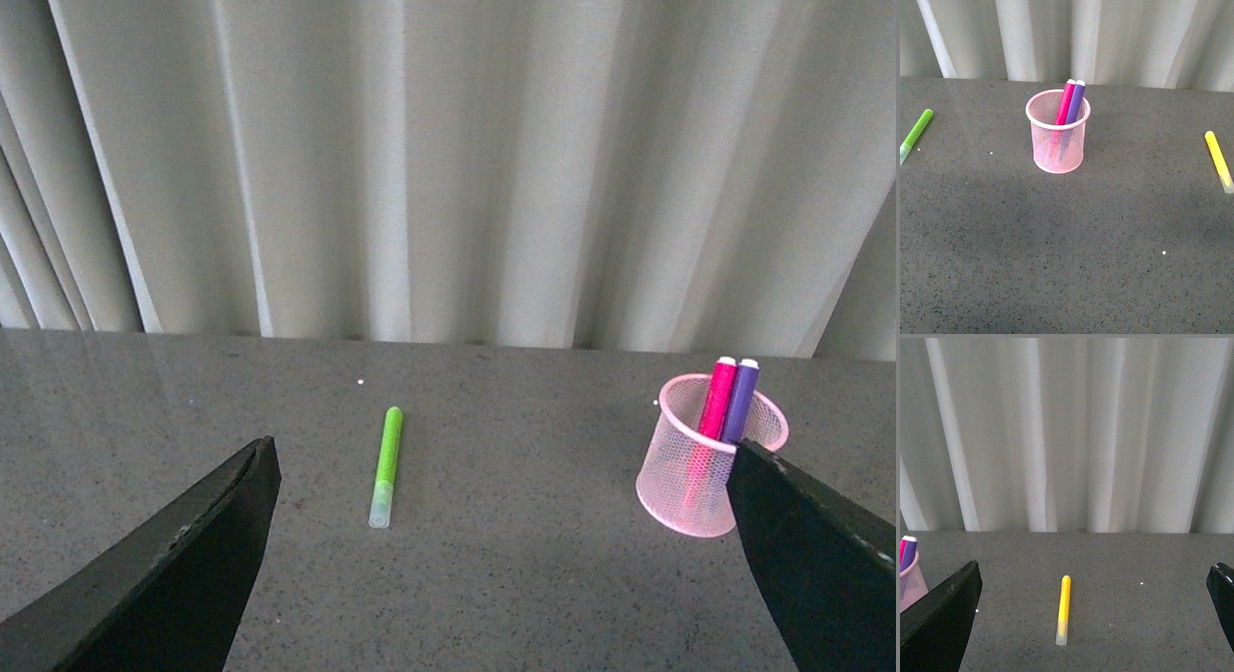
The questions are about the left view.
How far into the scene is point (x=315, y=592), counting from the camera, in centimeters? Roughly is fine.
38 cm

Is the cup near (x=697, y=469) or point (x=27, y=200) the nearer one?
the cup near (x=697, y=469)

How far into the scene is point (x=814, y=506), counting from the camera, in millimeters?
80 mm

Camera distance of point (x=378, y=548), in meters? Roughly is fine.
0.41 m

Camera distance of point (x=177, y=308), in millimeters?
646 mm

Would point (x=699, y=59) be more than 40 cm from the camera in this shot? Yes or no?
yes

